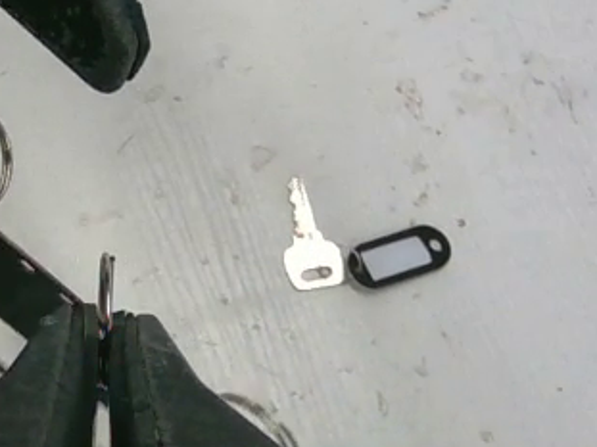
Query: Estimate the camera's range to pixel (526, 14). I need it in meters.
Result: 0.446 meters
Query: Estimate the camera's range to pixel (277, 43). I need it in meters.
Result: 0.415 meters
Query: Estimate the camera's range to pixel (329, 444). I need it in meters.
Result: 0.357 meters
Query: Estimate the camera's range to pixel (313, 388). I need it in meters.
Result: 0.363 meters
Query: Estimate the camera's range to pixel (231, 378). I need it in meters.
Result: 0.357 meters
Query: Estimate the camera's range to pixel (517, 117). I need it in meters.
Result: 0.425 meters
